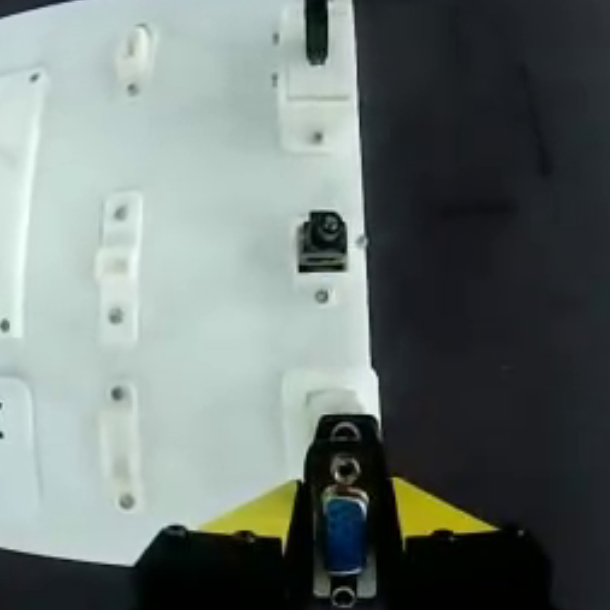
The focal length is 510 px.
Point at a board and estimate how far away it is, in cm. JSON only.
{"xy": [203, 247], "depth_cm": 18.4}
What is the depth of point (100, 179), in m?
0.18
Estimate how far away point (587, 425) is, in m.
0.20
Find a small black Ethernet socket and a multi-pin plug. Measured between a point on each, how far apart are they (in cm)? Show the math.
Small black Ethernet socket: at (324, 242), depth ≈ 16.5 cm
Multi-pin plug: at (343, 531), depth ≈ 9.6 cm
Gap in the image plane ≈ 6.7 cm
Depth gap = 16.5 - 9.6 = 6.9 cm
Straight-line distance = sqrt(gap in the image plane^2 + depth gap^2) = sqrt(6.7^2 + 6.9^2) = 9.6 cm
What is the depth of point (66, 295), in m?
0.17
